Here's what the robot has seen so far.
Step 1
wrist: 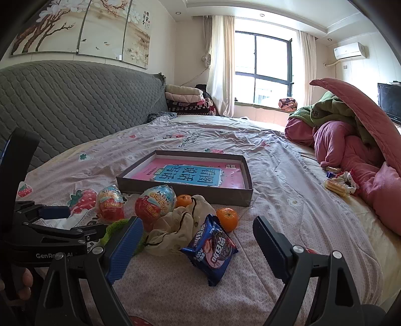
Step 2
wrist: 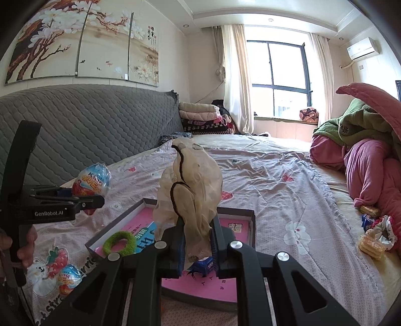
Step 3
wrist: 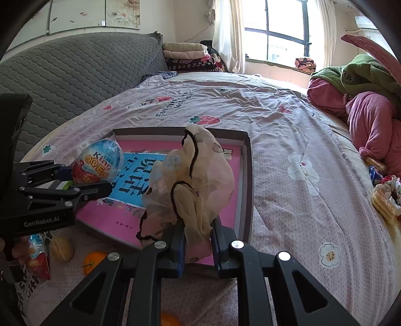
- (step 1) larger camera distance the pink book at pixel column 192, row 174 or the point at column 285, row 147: The point at column 285, row 147.
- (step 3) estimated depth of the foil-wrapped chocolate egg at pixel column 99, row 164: 14.3cm.
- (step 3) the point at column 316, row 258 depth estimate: 11.2cm.
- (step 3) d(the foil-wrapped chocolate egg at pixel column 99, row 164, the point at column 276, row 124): 39.6cm.
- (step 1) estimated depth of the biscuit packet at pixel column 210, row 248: 16.4cm.
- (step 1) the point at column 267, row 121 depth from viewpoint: 273.5cm.
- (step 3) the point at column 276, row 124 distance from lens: 35.1cm.
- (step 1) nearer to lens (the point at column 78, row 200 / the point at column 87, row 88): The point at column 78, row 200.
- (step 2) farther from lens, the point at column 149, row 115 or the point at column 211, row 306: The point at column 149, row 115.
